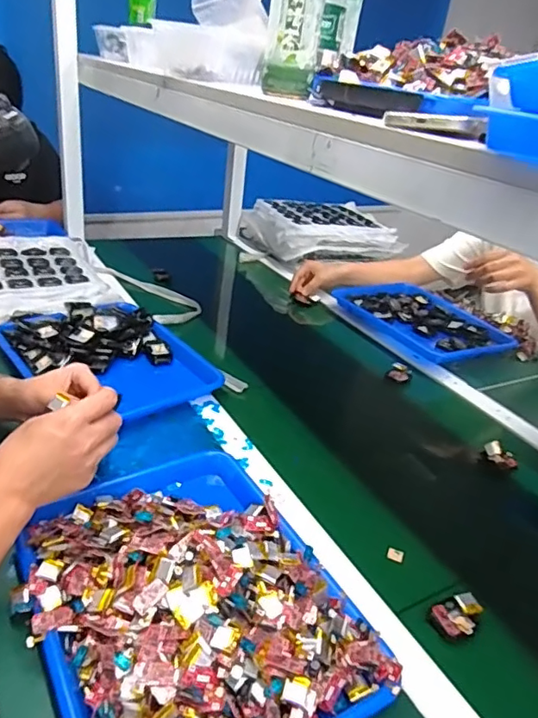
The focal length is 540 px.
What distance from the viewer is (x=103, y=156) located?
1684 millimetres

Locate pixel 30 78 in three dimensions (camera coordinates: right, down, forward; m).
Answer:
(-0.621, -0.732, 1.395)

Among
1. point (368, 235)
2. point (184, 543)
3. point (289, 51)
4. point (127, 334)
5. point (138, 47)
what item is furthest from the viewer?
point (368, 235)

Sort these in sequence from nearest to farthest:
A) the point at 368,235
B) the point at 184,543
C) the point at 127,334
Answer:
the point at 184,543 → the point at 127,334 → the point at 368,235

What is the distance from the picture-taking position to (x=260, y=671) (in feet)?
1.40

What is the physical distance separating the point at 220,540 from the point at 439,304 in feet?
2.63

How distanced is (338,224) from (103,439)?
96.9 centimetres

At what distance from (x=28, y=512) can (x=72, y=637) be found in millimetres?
110

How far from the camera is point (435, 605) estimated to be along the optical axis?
52.2cm

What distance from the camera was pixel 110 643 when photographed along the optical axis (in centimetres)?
42.3

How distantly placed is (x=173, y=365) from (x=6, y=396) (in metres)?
0.28

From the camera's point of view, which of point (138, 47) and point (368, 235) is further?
point (368, 235)

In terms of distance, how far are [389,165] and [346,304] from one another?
2.195ft

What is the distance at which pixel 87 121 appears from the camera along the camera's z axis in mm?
1568

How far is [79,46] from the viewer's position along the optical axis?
112.8 cm

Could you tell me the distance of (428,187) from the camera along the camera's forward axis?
0.41 meters

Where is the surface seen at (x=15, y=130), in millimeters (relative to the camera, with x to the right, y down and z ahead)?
(-193, -174, 409)

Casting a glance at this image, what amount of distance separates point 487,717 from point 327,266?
2.826 feet

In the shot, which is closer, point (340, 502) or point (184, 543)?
point (184, 543)

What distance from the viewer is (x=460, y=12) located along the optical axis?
4.699 feet

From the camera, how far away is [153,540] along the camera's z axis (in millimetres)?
487

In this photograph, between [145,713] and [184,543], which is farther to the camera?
[184,543]

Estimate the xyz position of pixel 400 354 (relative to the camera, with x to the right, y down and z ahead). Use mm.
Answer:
(243, -8, 996)
